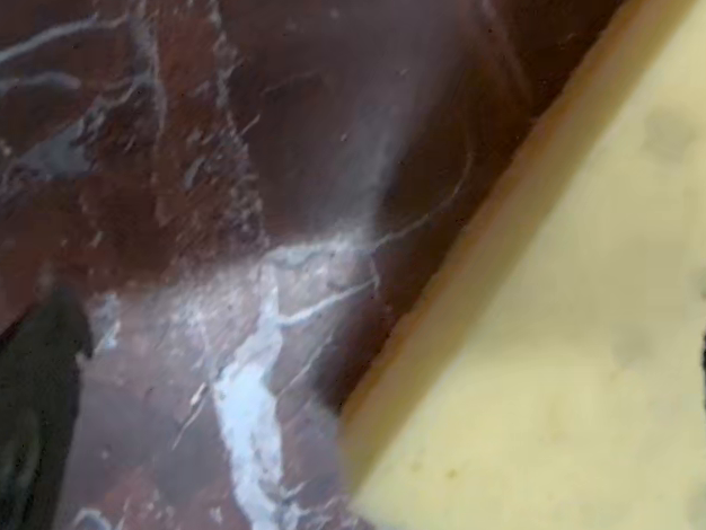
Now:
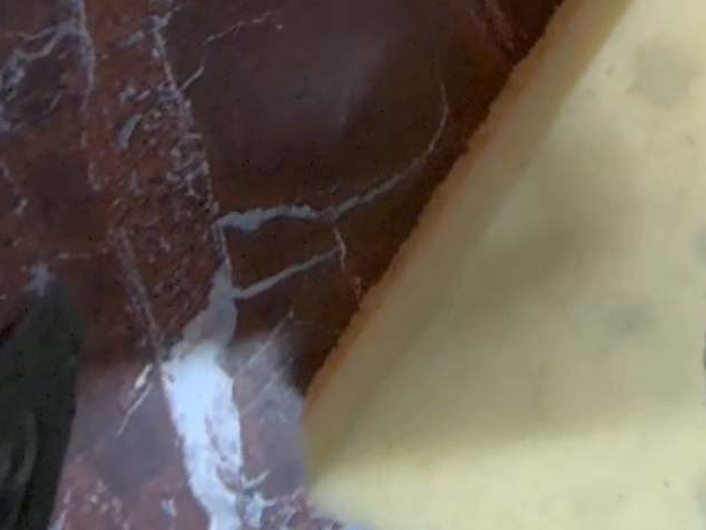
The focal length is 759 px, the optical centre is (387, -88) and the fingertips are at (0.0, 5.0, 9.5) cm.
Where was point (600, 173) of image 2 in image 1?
[613, 220]
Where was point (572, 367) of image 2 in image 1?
[583, 389]
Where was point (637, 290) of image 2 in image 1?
[642, 323]
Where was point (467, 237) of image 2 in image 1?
[493, 273]
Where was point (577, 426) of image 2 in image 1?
[587, 442]
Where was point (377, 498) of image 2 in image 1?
[408, 505]
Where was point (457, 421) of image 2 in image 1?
[480, 436]
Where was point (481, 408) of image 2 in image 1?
[501, 425]
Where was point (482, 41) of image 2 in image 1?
[504, 95]
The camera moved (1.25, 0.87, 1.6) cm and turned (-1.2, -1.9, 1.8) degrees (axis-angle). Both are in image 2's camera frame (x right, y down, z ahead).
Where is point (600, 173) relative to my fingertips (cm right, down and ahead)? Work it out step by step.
Match in image 1: (613, 220)
Lens distortion: small
Corrected for the turn = (613, 220) rotated by (1.2, 1.9, -1.8) degrees = (648, 197)
Disparity in x = 648 - 600 = 48 px
Pixels from centre = 648 - 387 = 261 px
Depth = (focal length × move right - pixels from centre × move ahead) / disparity = (759 × 1.25 - 261 × 1.6) / 48 = (948.75 - 417.6) / 48 = 531.15 / 48 = 11.1 cm
Right of the camera ≈ 3.1 cm
Down from the camera ≈ 3.6 cm
Offset = (right, down, depth) - fingertips = (3.1, 3.6, 11.1) - (0.0, 5.0, 9.5) = (3.1, -1.4, 1.6) cm
Between the fingers? no
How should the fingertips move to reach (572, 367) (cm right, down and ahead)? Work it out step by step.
Match in image 1: (583, 389)
Lens distortion: small
Corrected for the turn = (583, 389) rotated by (1.2, 1.9, -1.8) degrees = (622, 365)
Disparity in x = 622 - 572 = 50 px
Pixels from centre = 622 - 387 = 235 px
Depth = (focal length × move right - pixels from centre × move ahead) / disparity = (759 × 1.25 - 235 × 1.6) / 50 = (948.75 - 376) / 50 = 572.75 / 50 = 11.5 cm
Right of the camera ≈ 2.8 cm
Down from the camera ≈ 6.5 cm
Offset = (right, down, depth) - fingertips = (2.8, 6.5, 11.5) - (0.0, 5.0, 9.5) = (2.8, 1.5, 2.0) cm
Between the fingers? no
